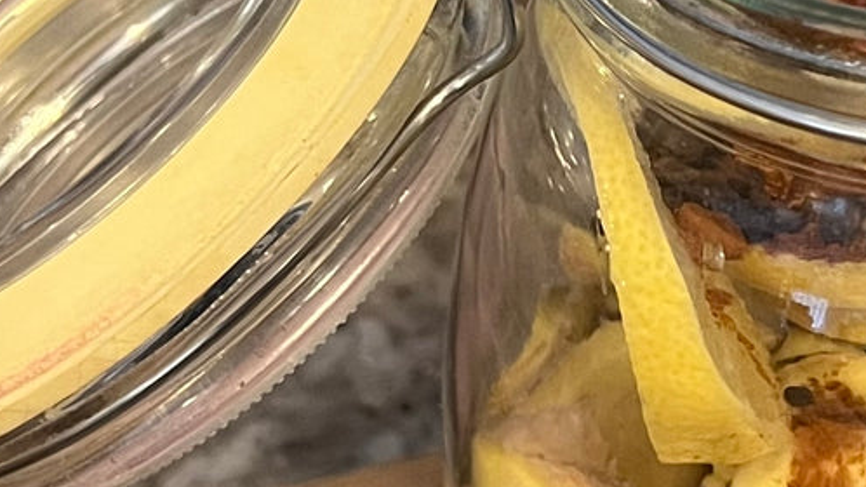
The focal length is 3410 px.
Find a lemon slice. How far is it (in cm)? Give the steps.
Pixel: (668, 287)
Endpoints: (550, 9), (738, 460)
Apparent size = sqrt((738 - 550)^2 + (460 - 9)^2) = 489 px
True size ≈ 6.3 cm
Depth = focal length * true size / apparent size = 3410 * 6.3 / 489 = 43.9 cm
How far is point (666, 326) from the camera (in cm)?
43.7
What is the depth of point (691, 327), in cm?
43.7
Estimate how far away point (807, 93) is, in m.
0.426
